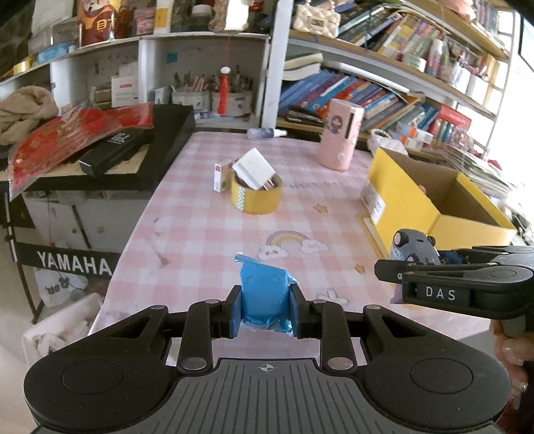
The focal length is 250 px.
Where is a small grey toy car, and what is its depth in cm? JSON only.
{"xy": [412, 246], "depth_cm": 18.4}
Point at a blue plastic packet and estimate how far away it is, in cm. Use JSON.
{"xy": [264, 283], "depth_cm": 12.6}
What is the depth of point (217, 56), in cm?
76.1
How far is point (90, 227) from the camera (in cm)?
94.7
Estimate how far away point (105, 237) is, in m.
1.00
